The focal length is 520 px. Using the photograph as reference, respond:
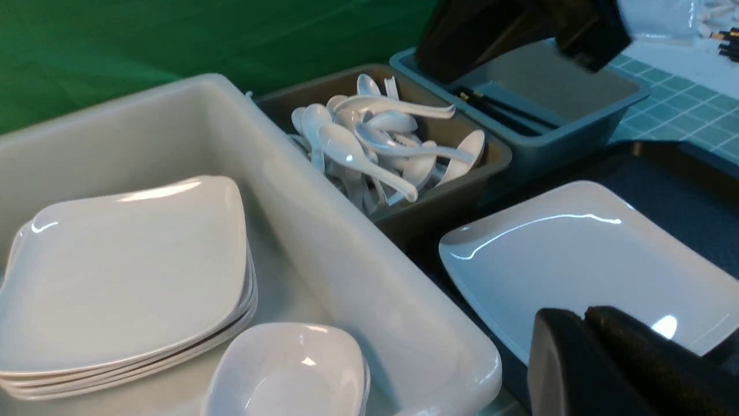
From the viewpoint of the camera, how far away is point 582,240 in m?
0.59

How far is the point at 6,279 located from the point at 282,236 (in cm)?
27.7

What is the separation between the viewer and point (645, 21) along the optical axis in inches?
41.51

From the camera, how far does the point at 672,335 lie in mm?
495

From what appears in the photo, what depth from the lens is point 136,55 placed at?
59.9cm

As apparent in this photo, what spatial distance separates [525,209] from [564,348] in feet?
1.78

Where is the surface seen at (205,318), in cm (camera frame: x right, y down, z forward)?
(-15.1, 9.5, 47.6)

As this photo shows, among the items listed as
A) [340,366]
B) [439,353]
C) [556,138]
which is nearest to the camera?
[439,353]

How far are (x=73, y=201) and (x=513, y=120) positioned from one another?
609 millimetres

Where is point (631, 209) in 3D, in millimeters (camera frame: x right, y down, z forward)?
(302, -6, 609)

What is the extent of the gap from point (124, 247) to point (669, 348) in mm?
561

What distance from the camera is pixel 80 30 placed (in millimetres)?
555

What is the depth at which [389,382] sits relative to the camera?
458mm

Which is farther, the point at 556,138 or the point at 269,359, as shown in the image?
the point at 556,138

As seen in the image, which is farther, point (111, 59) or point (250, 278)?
point (111, 59)

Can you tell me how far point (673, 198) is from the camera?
25.64 inches

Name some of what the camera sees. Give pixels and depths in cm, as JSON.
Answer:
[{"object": "plate", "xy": [577, 253], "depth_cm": 57.9}]

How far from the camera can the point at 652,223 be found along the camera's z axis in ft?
1.94
